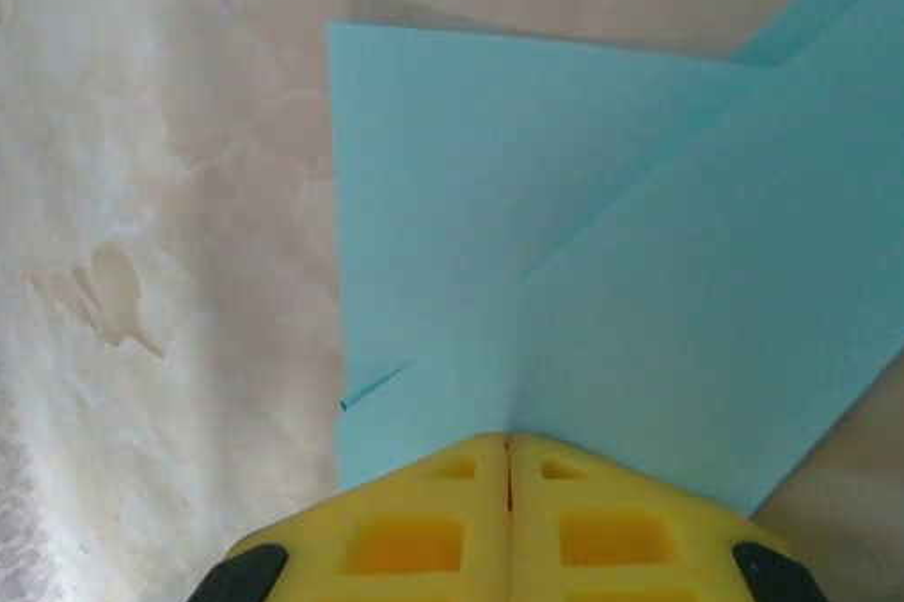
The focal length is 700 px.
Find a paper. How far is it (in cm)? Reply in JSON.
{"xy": [698, 336], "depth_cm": 7.1}
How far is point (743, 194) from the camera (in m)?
0.065
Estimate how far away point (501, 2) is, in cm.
7.8
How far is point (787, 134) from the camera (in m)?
0.062
